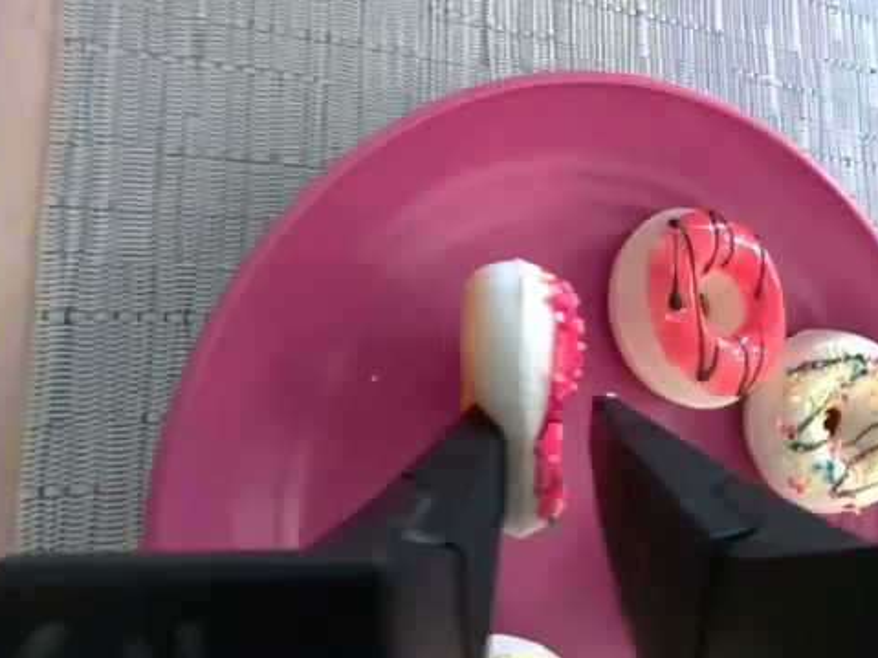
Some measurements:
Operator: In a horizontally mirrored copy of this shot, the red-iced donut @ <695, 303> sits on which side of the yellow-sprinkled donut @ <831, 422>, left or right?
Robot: right
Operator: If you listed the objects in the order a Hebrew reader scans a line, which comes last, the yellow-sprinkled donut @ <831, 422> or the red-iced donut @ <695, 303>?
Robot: the red-iced donut
